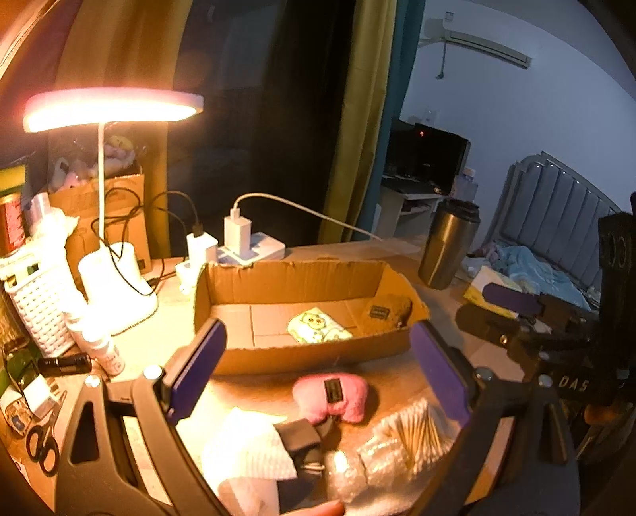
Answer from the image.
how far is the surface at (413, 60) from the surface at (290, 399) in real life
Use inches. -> 71 in
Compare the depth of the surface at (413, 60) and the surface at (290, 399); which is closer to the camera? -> The surface at (290, 399)
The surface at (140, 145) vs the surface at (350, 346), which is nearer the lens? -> The surface at (350, 346)
